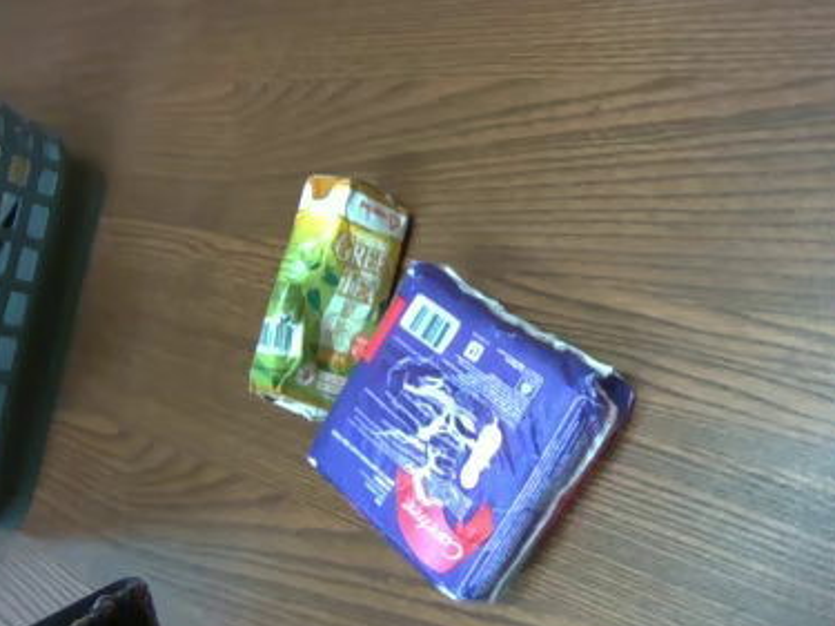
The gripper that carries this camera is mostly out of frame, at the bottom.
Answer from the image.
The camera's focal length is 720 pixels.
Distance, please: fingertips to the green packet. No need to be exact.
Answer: 344 mm
